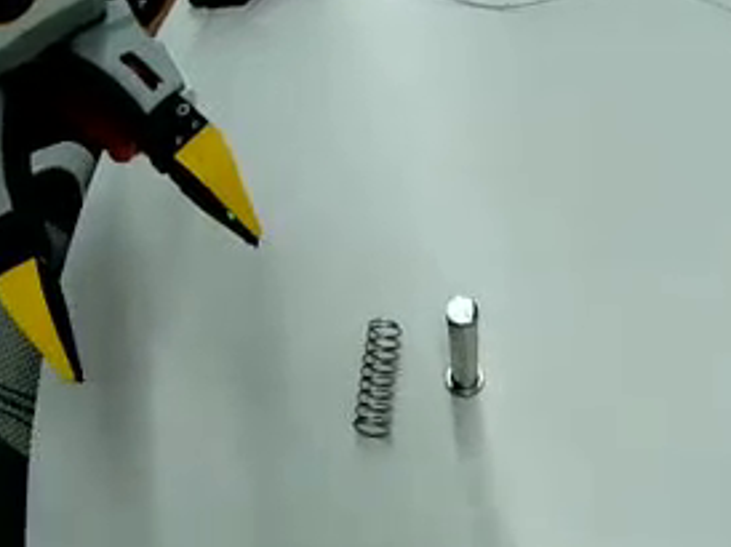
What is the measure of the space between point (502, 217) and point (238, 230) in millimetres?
149

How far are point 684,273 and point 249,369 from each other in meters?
0.224

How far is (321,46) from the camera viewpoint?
0.428 meters

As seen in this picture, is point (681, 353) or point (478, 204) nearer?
point (681, 353)

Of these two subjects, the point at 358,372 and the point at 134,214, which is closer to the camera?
the point at 358,372

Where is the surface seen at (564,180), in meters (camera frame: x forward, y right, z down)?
(0.304, 0.112, -0.055)

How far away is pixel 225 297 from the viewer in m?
0.292

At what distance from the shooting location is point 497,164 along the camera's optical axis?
31.9 centimetres

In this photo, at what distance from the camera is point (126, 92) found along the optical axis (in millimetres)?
205

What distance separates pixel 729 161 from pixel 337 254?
250mm

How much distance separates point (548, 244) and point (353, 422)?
13.6cm

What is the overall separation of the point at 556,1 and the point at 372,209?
288mm

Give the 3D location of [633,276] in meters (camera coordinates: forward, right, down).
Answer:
(0.259, 0.133, 0.000)

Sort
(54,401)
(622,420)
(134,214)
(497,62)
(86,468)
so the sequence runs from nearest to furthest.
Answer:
1. (622,420)
2. (86,468)
3. (54,401)
4. (134,214)
5. (497,62)

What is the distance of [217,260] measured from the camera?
0.309 m

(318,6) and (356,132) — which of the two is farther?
(318,6)

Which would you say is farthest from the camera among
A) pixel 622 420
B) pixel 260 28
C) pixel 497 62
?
pixel 260 28

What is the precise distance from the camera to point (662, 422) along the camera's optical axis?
0.212 meters

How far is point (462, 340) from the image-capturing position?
0.202m

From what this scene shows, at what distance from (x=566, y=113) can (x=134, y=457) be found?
0.323 m

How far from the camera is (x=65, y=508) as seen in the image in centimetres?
23.7

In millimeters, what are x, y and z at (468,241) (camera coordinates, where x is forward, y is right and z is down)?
(288, 53, -17)

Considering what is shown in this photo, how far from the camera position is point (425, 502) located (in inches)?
8.40
